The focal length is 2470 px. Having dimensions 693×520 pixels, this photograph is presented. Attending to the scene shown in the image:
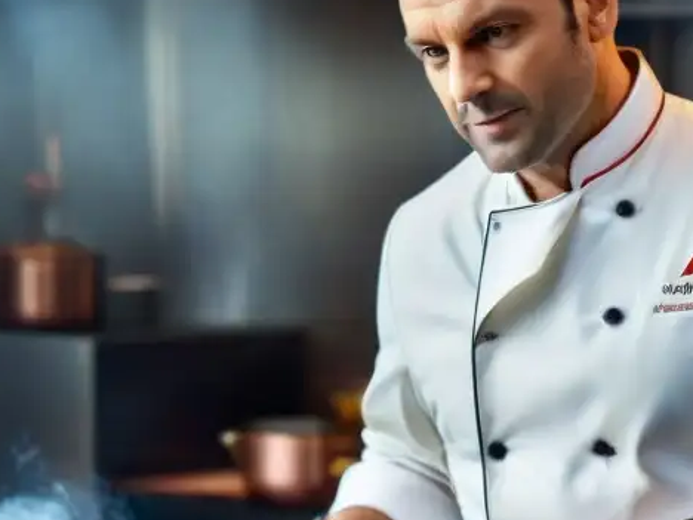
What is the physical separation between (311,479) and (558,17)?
202cm

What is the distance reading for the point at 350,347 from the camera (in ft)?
16.1

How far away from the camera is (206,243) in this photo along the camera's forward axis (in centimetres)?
518

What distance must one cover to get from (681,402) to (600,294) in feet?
0.48

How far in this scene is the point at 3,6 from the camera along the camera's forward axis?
5.24m

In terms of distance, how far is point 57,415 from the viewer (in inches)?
182

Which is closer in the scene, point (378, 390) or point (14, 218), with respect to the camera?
point (378, 390)

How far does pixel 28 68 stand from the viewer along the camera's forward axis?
5302mm

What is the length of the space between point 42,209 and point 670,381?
10.3ft

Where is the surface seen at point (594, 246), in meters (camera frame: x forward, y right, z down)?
(2.43, 0.24, -0.01)

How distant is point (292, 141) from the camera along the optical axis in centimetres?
502

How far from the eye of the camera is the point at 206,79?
5.18m

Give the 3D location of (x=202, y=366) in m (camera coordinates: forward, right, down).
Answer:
(4.76, -0.28, 0.21)

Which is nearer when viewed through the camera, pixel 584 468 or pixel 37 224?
pixel 584 468

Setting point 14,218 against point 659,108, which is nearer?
point 659,108

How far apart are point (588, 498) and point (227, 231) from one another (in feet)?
9.22

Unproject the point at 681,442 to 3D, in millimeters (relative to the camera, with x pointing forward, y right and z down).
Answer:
(2348, 320, 174)

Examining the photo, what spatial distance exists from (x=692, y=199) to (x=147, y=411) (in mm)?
2396

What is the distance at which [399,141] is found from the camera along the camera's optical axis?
480 centimetres

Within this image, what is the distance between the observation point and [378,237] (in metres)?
4.85

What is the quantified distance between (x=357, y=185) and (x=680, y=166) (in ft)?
8.16
